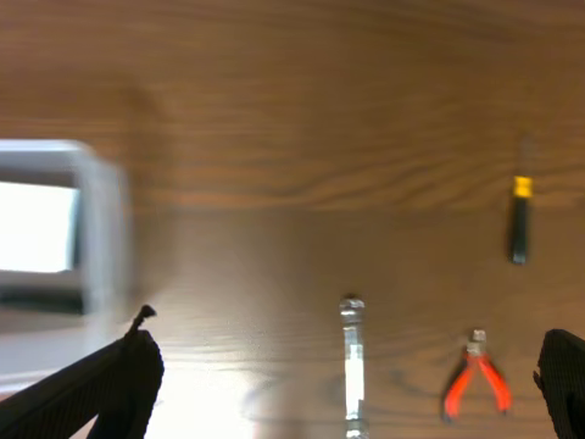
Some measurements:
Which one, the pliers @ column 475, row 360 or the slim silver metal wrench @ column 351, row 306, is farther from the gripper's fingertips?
pliers

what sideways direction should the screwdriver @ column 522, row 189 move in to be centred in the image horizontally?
left

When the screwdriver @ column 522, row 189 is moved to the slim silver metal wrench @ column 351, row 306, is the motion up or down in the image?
down

